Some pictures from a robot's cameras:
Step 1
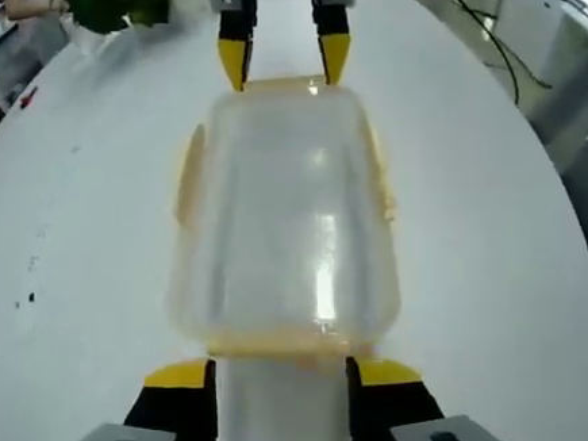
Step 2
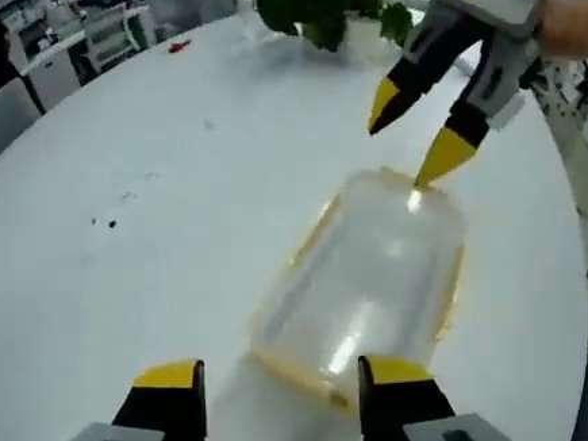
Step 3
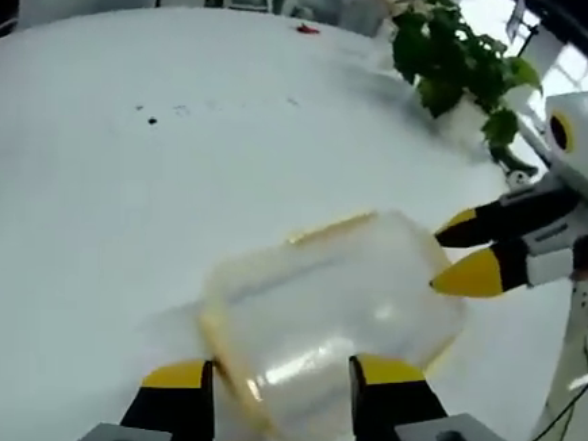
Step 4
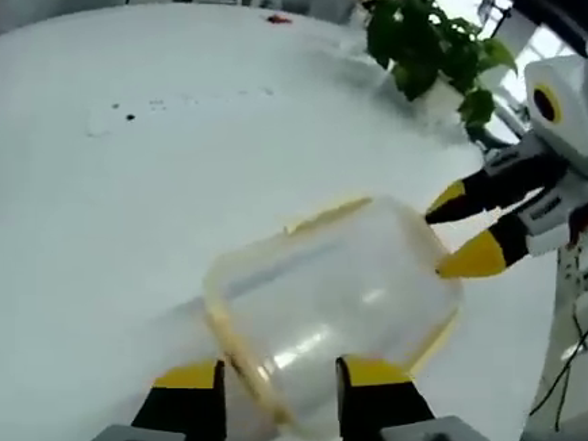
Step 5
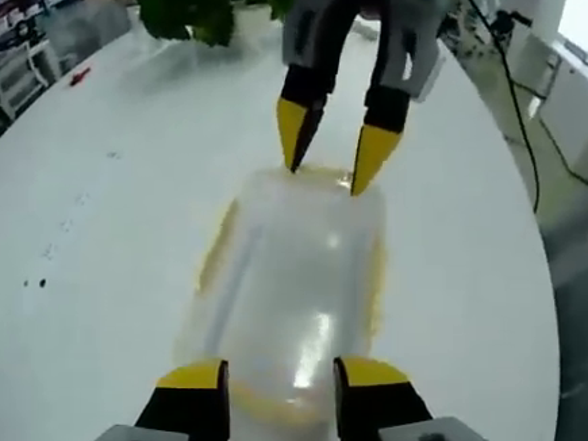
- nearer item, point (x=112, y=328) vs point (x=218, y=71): point (x=112, y=328)
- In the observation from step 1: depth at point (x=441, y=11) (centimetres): 231.2
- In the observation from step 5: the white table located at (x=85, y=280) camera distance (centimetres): 23.9
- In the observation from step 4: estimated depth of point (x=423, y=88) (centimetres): 50.9
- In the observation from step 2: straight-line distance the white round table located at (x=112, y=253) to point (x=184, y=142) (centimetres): 19.2
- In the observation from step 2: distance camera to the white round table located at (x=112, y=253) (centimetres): 26.7
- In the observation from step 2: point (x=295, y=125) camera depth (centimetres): 40.2
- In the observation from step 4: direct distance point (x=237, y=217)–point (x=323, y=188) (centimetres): 10.8
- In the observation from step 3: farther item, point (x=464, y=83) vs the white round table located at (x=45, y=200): point (x=464, y=83)
